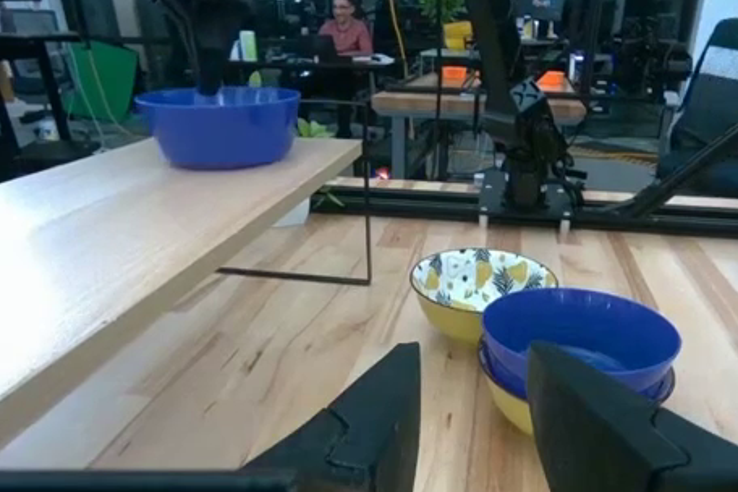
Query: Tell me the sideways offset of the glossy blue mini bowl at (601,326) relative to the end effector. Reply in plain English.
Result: 108 mm right, approximately.
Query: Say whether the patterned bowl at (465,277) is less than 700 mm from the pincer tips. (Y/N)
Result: Y.
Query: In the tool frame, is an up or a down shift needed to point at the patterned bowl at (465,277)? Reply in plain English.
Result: Go down.
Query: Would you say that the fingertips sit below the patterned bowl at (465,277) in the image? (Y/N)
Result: Y.
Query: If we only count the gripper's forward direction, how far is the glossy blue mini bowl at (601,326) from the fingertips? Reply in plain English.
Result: Around 236 mm to go.
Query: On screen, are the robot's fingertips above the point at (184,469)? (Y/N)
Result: Y.
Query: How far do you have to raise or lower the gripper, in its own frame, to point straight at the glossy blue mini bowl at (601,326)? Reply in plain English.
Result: It's 102 mm down in the gripper's frame.
